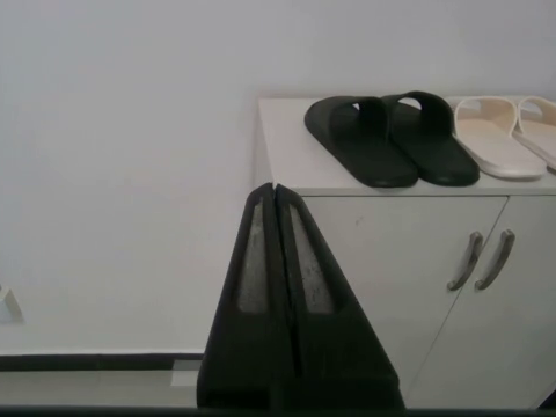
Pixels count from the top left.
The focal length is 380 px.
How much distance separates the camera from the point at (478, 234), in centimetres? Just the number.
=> 43.5
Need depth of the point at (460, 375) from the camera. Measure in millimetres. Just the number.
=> 616
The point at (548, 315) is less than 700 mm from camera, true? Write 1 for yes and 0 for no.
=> 1
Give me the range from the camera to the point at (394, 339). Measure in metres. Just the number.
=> 0.540
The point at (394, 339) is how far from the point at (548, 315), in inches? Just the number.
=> 8.3
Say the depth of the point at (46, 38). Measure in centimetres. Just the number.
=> 51.0
